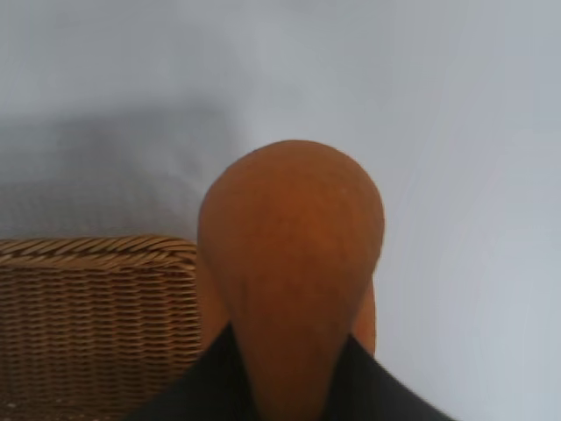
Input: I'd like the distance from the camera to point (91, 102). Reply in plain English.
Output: About 34.8cm from the camera.
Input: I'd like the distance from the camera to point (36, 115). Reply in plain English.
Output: About 35.4cm from the camera.
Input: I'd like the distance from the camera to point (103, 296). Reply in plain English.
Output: About 34.8cm from the camera.
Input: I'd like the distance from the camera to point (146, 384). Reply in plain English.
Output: About 34.5cm from the camera.
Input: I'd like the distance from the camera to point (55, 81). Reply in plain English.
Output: About 35.1cm from the camera.
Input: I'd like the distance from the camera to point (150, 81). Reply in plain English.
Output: About 34.1cm from the camera.
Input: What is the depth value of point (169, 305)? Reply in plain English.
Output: It's roughly 33.9cm from the lens.
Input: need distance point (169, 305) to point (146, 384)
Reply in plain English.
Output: Around 6.4cm.
